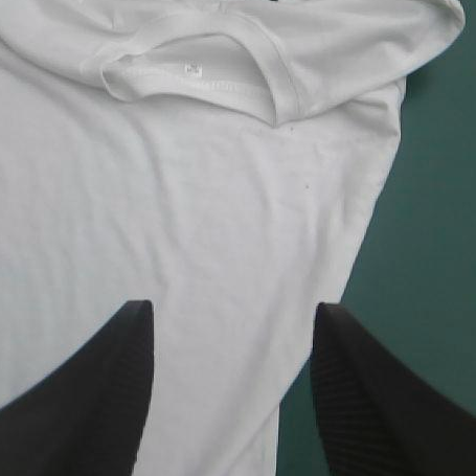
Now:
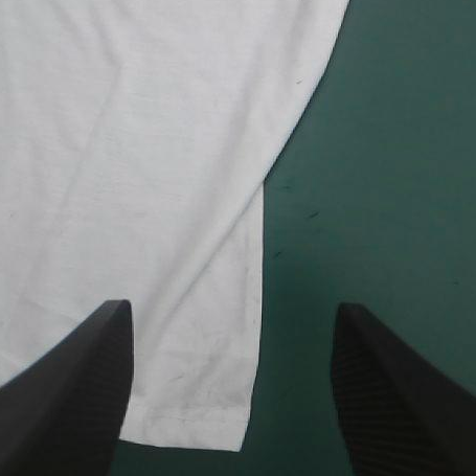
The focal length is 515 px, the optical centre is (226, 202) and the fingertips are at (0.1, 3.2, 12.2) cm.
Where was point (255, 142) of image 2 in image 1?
[275, 367]
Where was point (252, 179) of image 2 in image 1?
[270, 401]
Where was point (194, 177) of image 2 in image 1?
[221, 392]
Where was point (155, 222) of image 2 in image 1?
[185, 429]
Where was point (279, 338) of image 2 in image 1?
out of view
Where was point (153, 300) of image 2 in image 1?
out of view
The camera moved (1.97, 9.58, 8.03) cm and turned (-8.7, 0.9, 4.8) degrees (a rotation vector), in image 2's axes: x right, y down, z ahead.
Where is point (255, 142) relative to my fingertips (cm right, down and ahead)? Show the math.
Same point in image 1: (275, 367)
Lens distortion: small
Without the rotation = (275, 367) rotated by (8.7, -0.9, -4.8) degrees = (275, 280)
Parallax in y = 280 - 142 = 138 px
Pixels from centre = 280 - 202 = 78 px
Depth = (focal length * move down - pixels from centre * move ahead) / parallax = (515 * 9.58 - 78 * 8.03) / 138 = (4933.7 - 626.34) / 138 = 4307.36 / 138 = 31.2 cm
Right of the camera = (x - centre x) * depth / focal length = (255 - 226) * 31.2 / 515 = 1.8 cm
Down from the camera = (y - centre y) * depth / focal length = (142 - 202) * 31.2 / 515 = -3.6 cm
From the fingertips = (right, down, depth) - fingertips = (1.8, -3.6, 31.2) - (0.1, 3.2, 12.2) = (1.7, -6.8, 19.0) cm
Between the fingers? no
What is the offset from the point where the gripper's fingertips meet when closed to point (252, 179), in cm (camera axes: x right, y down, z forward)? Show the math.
Same point in image 1: (270, 401)
Lens distortion: small
Without the rotation = (270, 401) rotated by (8.7, -0.9, -4.8) degrees = (273, 312)
Parallax in y = 312 - 179 = 133 px
Pixels from centre = 312 - 202 = 110 px
Depth = (focal length * move down - pixels from centre * move ahead) / parallax = (515 * 9.58 - 110 * 8.03) / 133 = (4933.7 - 883.3) / 133 = 4050.4 / 133 = 30.5 cm
Right of the camera = (x - centre x) * depth / focal length = (252 - 226) * 30.5 / 515 = 1.5 cm
Down from the camera = (y - centre y) * depth / focal length = (179 - 202) * 30.5 / 515 = -1.4 cm
From the fingertips = (right, down, depth) - fingertips = (1.5, -1.4, 30.5) - (0.1, 3.2, 12.2) = (1.4, -4.6, 18.3) cm
Between the fingers? no
